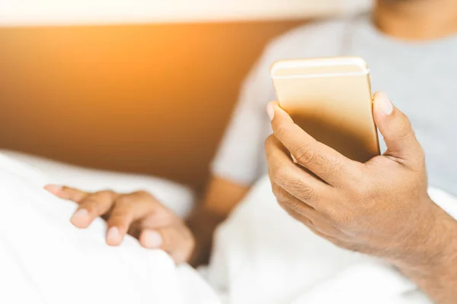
Input: How far does the camera sit from the gold smartphone @ (330,102)?
Output: 18.1 inches.
Input: Would a ruler show the gold smartphone @ (330,102) as wider than 4 inches?
Output: No.
